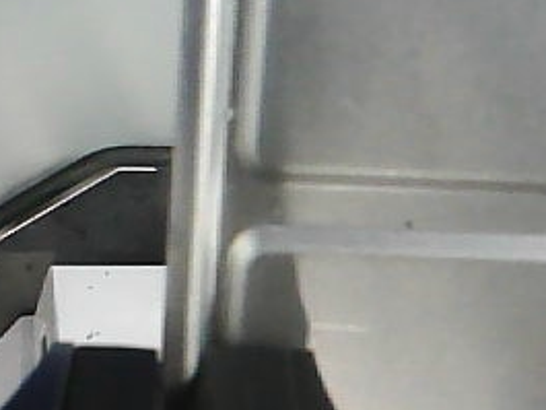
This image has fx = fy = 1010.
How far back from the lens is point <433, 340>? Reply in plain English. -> About 14.5 centimeters.
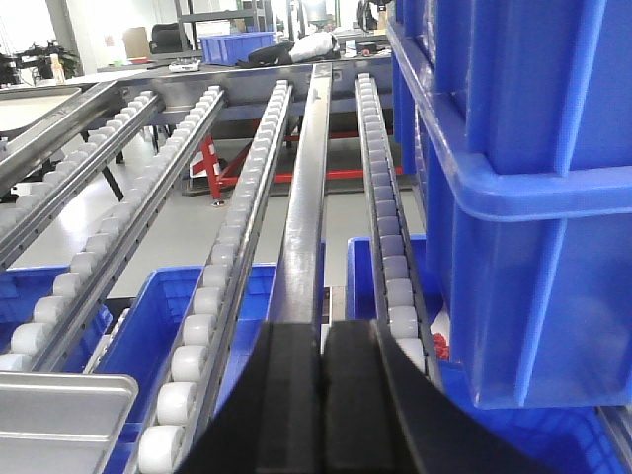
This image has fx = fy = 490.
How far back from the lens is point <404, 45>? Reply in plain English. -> About 46.2 centimeters.
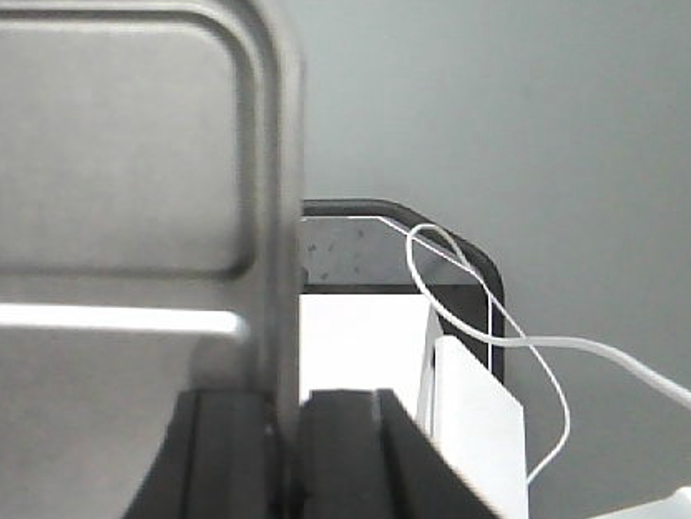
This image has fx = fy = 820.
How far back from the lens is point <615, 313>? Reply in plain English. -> About 104.2 centimeters.
